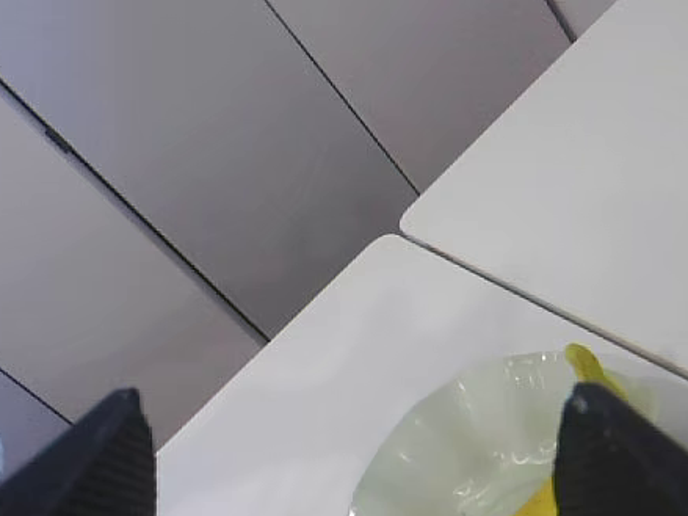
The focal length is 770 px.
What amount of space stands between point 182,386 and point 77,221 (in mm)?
377

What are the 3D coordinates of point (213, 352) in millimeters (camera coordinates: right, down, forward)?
(-250, 180, 1484)

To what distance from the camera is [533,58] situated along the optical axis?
5.101 ft

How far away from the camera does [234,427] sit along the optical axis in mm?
821

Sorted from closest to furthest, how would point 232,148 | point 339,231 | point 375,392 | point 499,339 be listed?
point 499,339 → point 375,392 → point 232,148 → point 339,231

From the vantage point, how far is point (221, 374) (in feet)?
4.941

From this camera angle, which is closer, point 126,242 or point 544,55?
point 126,242

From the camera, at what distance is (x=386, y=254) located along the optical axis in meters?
0.878

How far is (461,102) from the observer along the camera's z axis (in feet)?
5.056

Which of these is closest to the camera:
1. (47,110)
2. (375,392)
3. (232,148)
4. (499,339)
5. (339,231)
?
(499,339)

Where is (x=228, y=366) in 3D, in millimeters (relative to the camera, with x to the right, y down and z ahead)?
(-226, 211, 1505)

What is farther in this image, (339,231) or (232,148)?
(339,231)

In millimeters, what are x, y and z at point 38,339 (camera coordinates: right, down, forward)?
(-552, 147, 1408)

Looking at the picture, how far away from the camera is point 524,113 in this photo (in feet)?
2.995

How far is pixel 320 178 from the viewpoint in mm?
1485

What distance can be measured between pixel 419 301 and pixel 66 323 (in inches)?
34.19

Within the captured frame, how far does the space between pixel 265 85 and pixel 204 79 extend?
11.3 cm

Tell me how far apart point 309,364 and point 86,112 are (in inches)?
27.75

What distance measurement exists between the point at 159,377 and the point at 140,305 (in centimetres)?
15.5

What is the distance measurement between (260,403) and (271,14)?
80.9cm

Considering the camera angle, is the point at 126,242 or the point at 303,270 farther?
the point at 303,270

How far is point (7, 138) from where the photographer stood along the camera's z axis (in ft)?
4.144

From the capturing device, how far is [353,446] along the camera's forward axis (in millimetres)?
670
